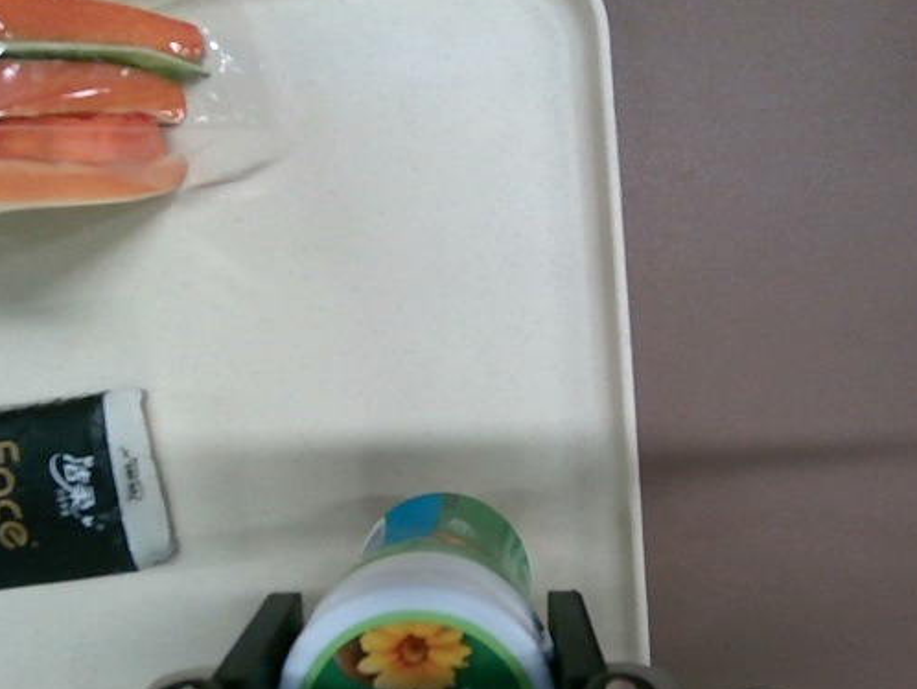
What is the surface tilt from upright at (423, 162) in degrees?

89 degrees

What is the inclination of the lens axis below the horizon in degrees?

85 degrees

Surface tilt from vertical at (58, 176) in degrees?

19 degrees

